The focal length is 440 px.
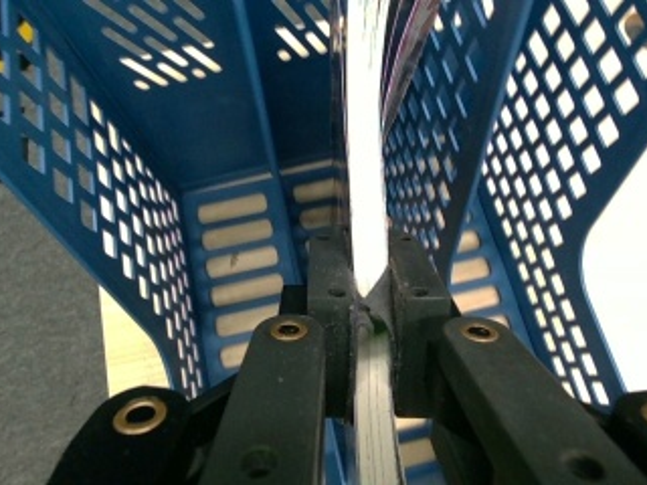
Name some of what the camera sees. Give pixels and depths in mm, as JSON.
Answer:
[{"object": "magazine", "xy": [366, 152], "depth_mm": 96}]

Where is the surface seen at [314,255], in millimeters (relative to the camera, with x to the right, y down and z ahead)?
(-2, 3, 105)

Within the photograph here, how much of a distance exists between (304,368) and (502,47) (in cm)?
12.9

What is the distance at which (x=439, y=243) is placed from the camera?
250mm

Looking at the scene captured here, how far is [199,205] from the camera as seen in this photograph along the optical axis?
1.220 feet

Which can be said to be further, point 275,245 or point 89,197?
point 275,245

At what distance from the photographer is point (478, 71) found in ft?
0.538

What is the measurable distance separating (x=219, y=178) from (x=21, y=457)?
2.849ft

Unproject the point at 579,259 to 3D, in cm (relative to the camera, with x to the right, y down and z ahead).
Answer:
(15.1, 1.0, 25.8)

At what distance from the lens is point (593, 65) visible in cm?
21.5

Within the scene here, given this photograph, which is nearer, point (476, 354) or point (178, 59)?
point (476, 354)

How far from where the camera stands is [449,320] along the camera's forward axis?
79mm

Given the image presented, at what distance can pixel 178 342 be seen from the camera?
0.278 m

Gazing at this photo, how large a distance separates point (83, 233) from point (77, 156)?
3.6cm

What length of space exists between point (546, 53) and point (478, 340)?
241 mm

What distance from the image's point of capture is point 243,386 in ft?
0.202

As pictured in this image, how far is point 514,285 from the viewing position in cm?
34.4

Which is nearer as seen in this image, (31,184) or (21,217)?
(31,184)
